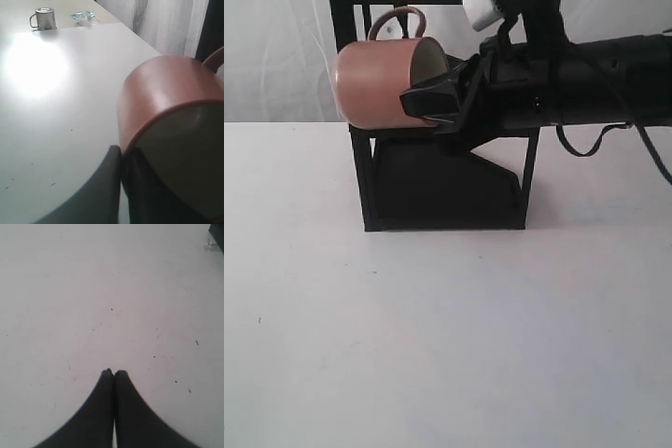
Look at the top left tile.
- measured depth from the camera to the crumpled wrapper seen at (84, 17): 0.99 m.
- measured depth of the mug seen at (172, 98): 0.10 m.
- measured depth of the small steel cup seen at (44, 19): 0.92 m.
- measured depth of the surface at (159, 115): 0.10 m.
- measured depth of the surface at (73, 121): 0.54 m.
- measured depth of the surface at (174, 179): 0.16 m.
